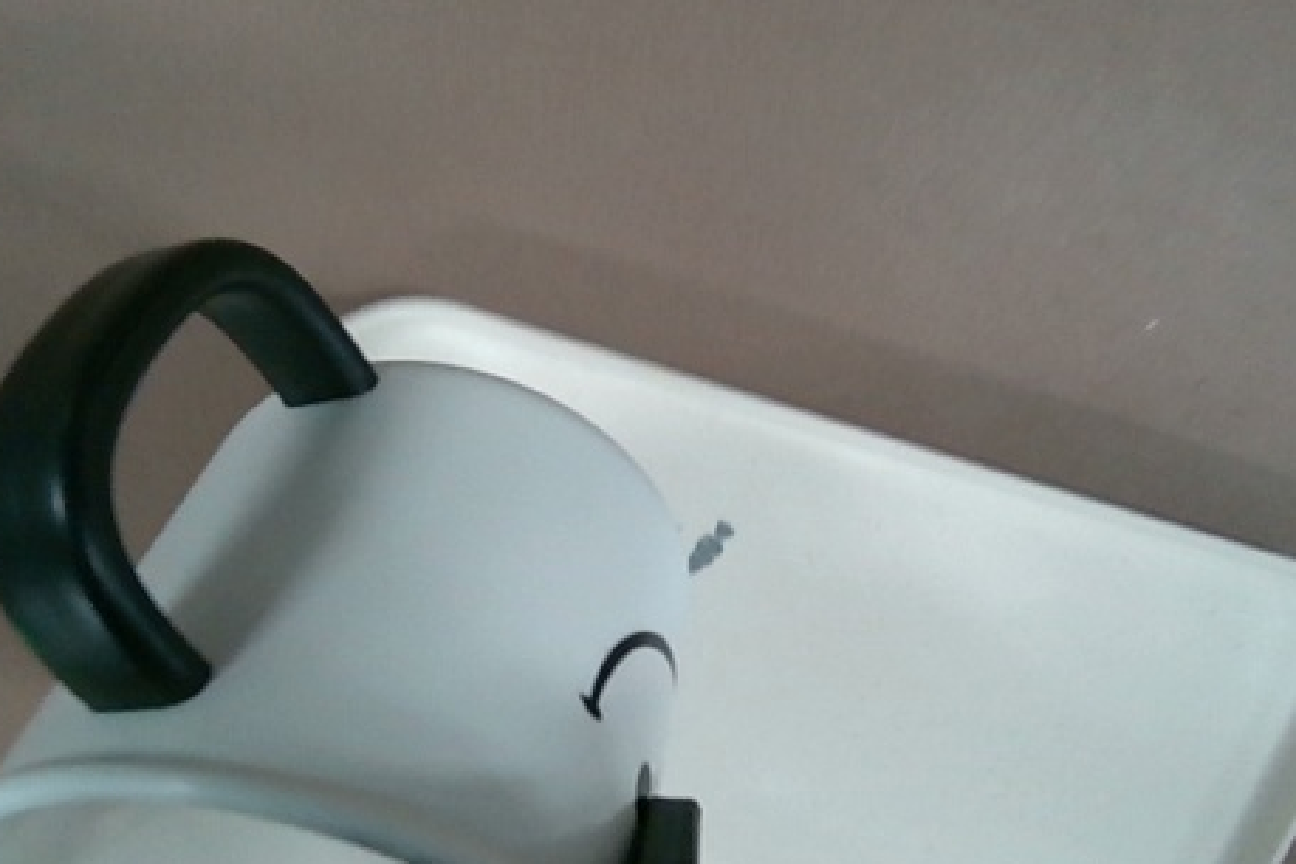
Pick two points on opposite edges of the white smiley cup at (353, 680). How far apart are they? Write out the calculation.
Actual size: about 8.3 cm
Opposite edges: (20, 629), (665, 728)
Size in pixels = sqrt((665 - 20)^2 + (728 - 629)^2) = 653 px
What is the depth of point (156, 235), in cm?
26.1
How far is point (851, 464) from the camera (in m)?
0.289
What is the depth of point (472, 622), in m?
0.135
